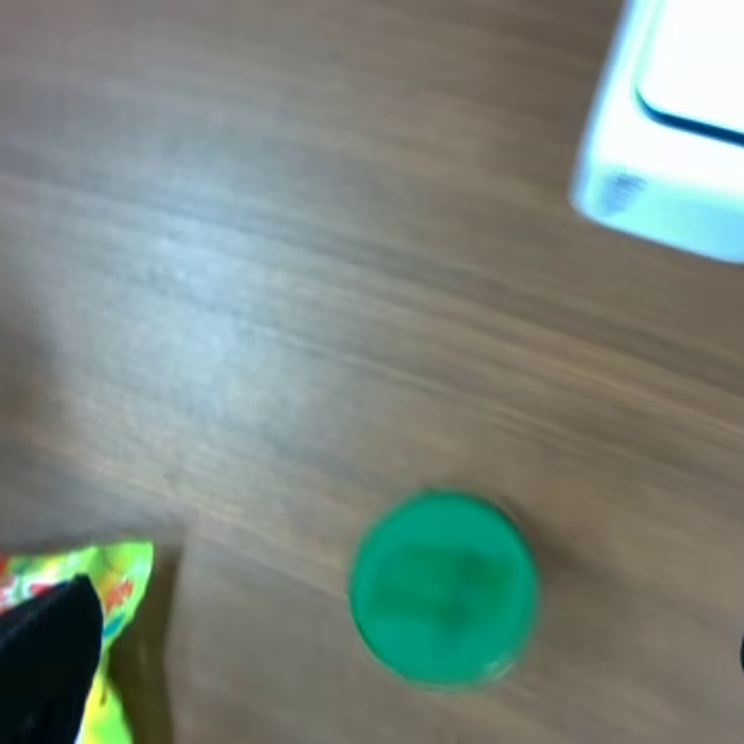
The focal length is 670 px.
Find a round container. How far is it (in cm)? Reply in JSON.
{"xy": [443, 577], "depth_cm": 23.4}
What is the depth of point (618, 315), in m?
0.321
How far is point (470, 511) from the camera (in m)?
0.236
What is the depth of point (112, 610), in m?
0.311
